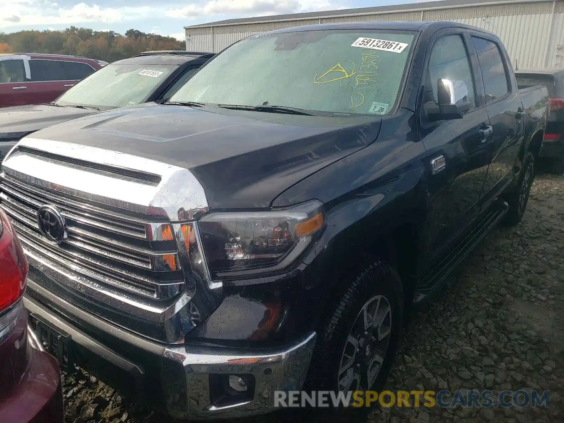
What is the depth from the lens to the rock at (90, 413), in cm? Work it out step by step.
Edge pixels: (77, 416), (100, 416)
Actual size parallel to the image plane ≈ 11.8 cm
Size in pixels = 100 - 77 = 23 px
Focal length ≈ 460 px
Distance from the camera = focal length × actual size / size in pixels = 460 × 11.8 / 23 = 236.0 cm
